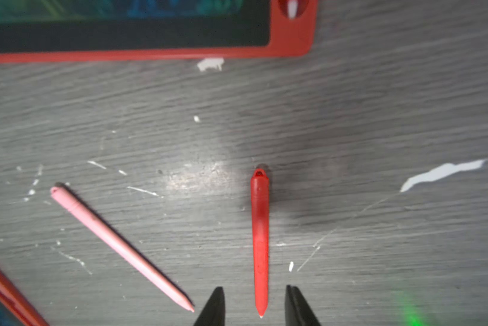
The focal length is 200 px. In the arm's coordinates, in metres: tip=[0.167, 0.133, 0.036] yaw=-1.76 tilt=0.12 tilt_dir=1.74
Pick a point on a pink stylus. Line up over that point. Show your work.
Pink stylus: pixel (119, 245)
Spot straight below the gripper: (269, 248)
Gap right in the picture ≈ -0.097 m
Gap up in the picture ≈ -0.007 m
Picture right, in the arm's axes = (cos(yaw), sin(yaw)) = (cos(-1.76), sin(-1.76)) = (-0.188, -0.982)
Picture up, in the arm's axes = (-sin(yaw), cos(yaw)) = (0.982, -0.188)
Move = gap right × picture right + gap up × picture up = -0.097 × (-0.188, -0.982) + (-0.007) × (0.982, -0.188) = (0.011, 0.097) m
Goal = tip + move = (0.167, 0.133) + (0.011, 0.097) = (0.178, 0.230) m
Length of the move = √(0.011² + 0.097²) = 0.098 m
Lined up to begin with (within 0.02 m)? 0.098 ≥ 0.02, so no
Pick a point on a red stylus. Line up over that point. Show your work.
Red stylus: pixel (261, 242)
Spot straight below the gripper: (269, 248)
Gap right in the picture ≈ -0.005 m
Gap up in the picture ≈ 0.006 m
Picture right, in the arm's axes = (cos(yaw), sin(yaw)) = (cos(-1.76), sin(-1.76)) = (-0.188, -0.982)
Picture up, in the arm's axes = (-sin(yaw), cos(yaw)) = (0.982, -0.188)
Move = gap right × picture right + gap up × picture up = -0.005 × (-0.188, -0.982) + 0.006 × (0.982, -0.188) = (0.007, 0.004) m
Goal = tip + move = (0.167, 0.133) + (0.007, 0.004) = (0.174, 0.137) m
Length of the move = √(0.007² + 0.004²) = 0.008 m
Lined up to begin with (within 0.02 m)? 0.008 < 0.02, so yes
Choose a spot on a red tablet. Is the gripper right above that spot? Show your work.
Red tablet: pixel (138, 55)
Spot straight below the gripper: (269, 248)
Gap right in the picture ≈ -0.052 m
Gap up in the picture ≈ 0.092 m
Picture right, in the arm's axes = (cos(yaw), sin(yaw)) = (cos(-1.76), sin(-1.76)) = (-0.188, -0.982)
Picture up, in the arm's axes = (-sin(yaw), cos(yaw)) = (0.982, -0.188)
Move = gap right × picture right + gap up × picture up = -0.052 × (-0.188, -0.982) + 0.092 × (0.982, -0.188) = (0.100, 0.034) m
Goal = tip + move = (0.167, 0.133) + (0.100, 0.034) = (0.267, 0.167) m
Length of the move = √(0.100² + 0.034²) = 0.106 m
Lined up (within 0.02 m)? 0.106 ≥ 0.02, so no
